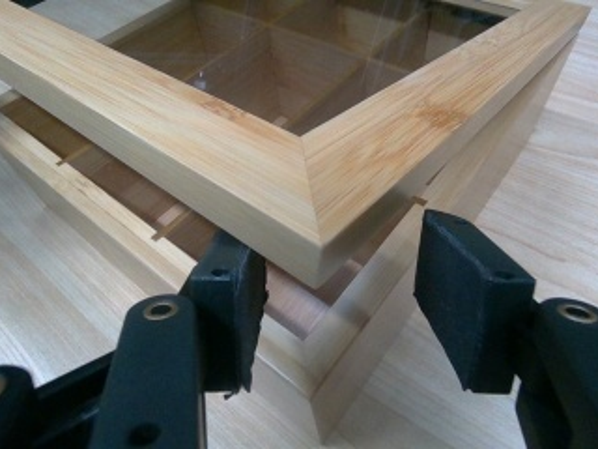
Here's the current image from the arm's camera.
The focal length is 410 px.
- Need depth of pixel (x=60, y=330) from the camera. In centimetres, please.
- Somewhere near 21.2 centimetres.
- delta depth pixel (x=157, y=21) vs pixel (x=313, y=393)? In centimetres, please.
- 14.4 centimetres, approximately.
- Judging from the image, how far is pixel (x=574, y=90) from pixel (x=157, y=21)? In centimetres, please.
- My estimate is 29.6 centimetres.
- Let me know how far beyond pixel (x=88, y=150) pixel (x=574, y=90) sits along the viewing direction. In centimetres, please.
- by 10.7 centimetres
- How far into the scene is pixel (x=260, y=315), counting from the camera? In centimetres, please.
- Looks like 8.9 centimetres.
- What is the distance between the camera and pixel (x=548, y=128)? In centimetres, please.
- Close to 27.3 centimetres.
